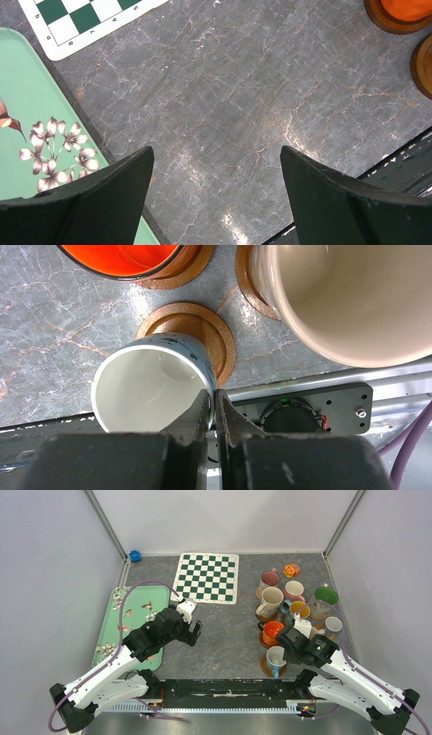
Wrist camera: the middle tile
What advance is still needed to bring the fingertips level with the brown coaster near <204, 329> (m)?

0.094 m

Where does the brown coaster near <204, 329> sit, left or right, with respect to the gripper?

Left

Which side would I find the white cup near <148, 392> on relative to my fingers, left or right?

Left

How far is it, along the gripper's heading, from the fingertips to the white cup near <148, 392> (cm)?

2.1 cm

